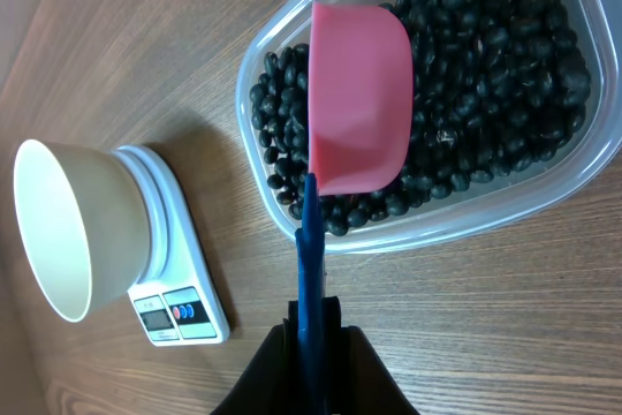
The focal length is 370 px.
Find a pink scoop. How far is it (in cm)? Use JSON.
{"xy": [359, 99], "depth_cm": 12.8}
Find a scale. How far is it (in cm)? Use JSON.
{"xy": [175, 301], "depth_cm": 38.0}
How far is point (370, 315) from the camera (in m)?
0.264
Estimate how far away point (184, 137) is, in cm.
35.5
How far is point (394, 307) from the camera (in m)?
0.250
